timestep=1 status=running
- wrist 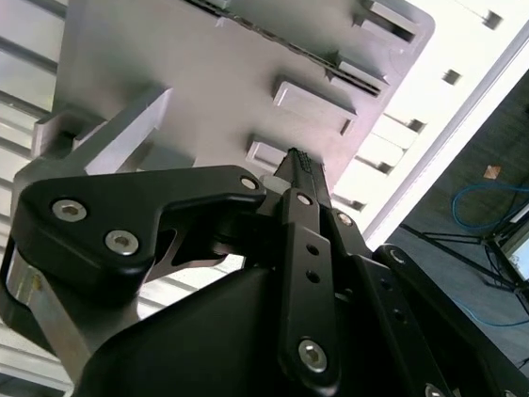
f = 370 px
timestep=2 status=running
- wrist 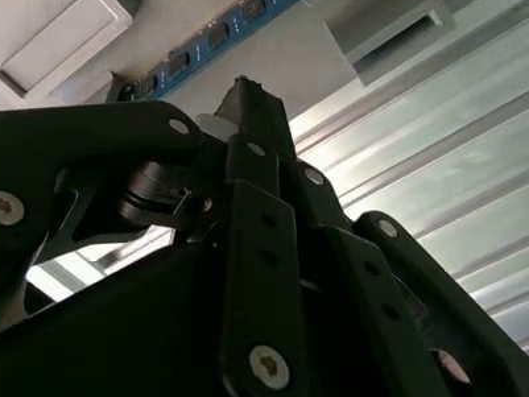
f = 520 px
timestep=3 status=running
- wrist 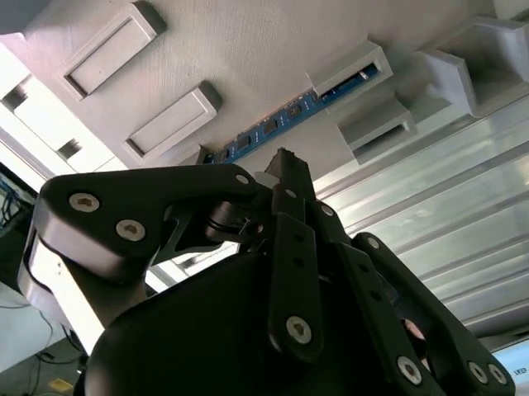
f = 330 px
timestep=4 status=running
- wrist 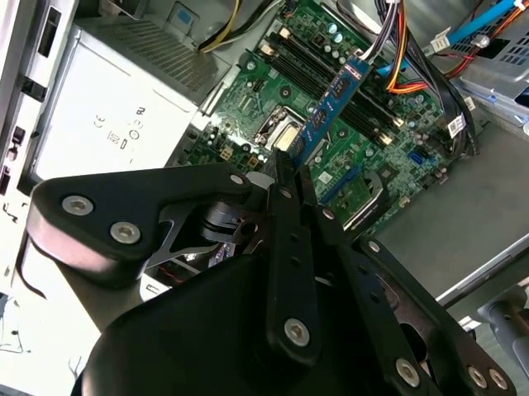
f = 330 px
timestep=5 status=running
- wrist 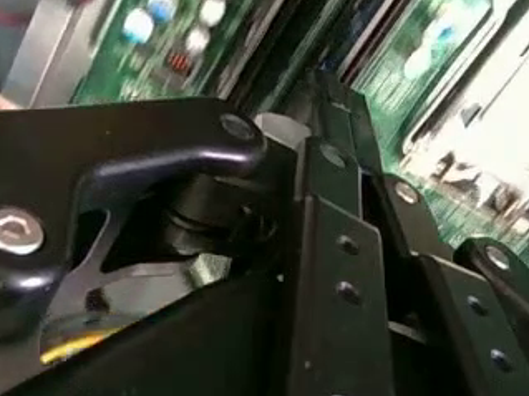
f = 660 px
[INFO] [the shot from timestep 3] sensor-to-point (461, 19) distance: 16.2 centimeters
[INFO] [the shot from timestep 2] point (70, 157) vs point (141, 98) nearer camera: point (70, 157)
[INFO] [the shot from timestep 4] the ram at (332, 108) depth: 15.2 centimeters
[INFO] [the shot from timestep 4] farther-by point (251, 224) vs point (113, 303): 4.9 centimeters
